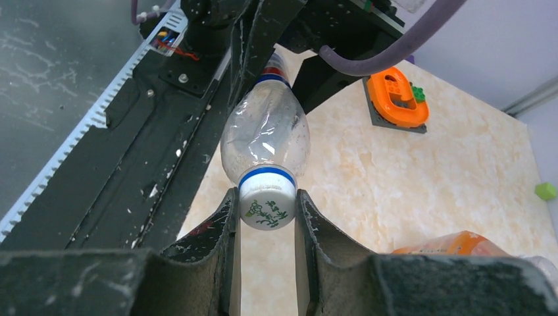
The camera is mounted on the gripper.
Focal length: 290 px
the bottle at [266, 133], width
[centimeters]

Roughly 5.6 centimetres.

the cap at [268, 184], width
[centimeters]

Roughly 2.6 centimetres.

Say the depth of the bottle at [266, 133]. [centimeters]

Approximately 16.4 centimetres.

